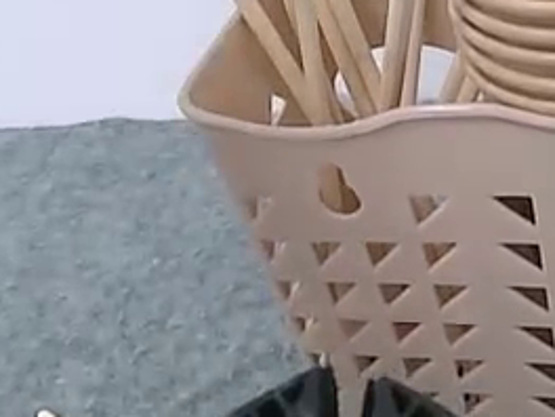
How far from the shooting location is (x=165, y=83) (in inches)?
21.93

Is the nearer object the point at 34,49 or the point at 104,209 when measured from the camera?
the point at 104,209

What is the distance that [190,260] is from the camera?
45.8 centimetres

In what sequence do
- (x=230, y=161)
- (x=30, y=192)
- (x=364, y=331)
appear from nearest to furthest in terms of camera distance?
(x=230, y=161) < (x=364, y=331) < (x=30, y=192)

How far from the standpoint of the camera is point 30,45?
573 mm

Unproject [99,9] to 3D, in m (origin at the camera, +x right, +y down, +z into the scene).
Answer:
(-0.096, -0.109, 0.539)

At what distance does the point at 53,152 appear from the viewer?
57.6 centimetres

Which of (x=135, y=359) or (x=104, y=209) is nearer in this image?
(x=135, y=359)

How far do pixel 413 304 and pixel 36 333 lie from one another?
242mm

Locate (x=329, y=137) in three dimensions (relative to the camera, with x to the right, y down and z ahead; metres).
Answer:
(0.012, -0.017, 0.225)

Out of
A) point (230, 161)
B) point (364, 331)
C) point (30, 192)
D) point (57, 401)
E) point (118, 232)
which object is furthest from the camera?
point (30, 192)

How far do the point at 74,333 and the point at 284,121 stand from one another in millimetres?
207

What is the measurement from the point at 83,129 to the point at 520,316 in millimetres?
390

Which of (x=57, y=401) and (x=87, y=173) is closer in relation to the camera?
(x=57, y=401)

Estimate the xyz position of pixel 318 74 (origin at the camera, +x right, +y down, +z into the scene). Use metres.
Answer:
(0.012, -0.038, 0.274)

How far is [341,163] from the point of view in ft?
0.754

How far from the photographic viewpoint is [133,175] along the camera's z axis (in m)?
0.529

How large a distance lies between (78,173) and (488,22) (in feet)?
1.256

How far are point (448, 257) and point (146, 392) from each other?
19.5 cm

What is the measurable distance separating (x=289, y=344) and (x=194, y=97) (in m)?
0.171

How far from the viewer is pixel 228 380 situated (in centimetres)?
38.9

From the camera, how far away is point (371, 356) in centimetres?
28.4

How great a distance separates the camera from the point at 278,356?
1.281 feet
